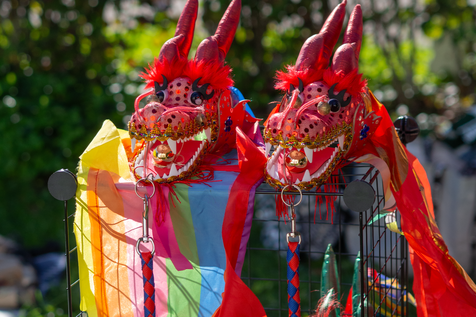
The physical width of the black circular disc at pixel [63, 185] comes out to 3.9cm.
Measured along its longest side, the open dragon mouth at pixel [305, 158] is about 11.2cm.
Along the camera's viewing axis, the black circular disc at pixel [63, 185] is 80.7cm out.
The distance between the camera and the red fur mane at pixel [189, 71] comes out to 83.7cm.
Physically, the red fur mane at pixel [189, 71] is about 11.7cm in length.
